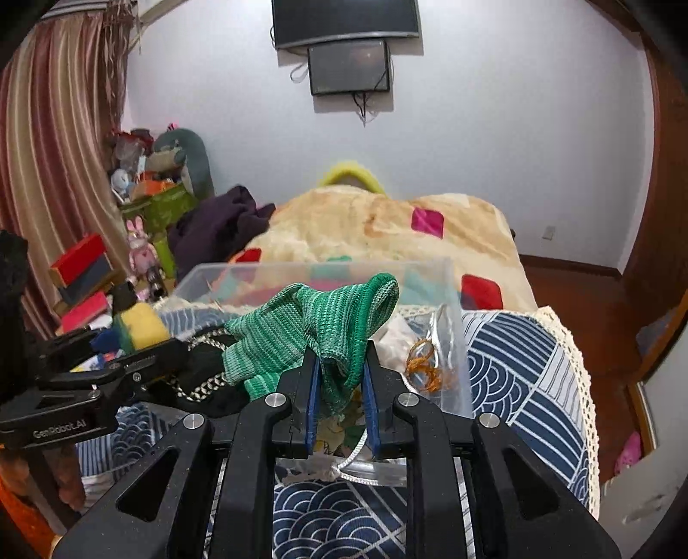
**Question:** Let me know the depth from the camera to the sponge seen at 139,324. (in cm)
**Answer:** Approximately 13 cm.

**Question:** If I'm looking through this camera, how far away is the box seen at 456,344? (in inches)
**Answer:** It's 5 in away.

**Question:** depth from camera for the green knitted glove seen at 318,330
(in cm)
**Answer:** I'd say 11 cm.

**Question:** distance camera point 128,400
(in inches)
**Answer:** Depth: 5 in.

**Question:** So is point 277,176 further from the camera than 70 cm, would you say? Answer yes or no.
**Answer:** Yes

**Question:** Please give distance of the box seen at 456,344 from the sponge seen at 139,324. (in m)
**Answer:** Looks like 0.19 m.

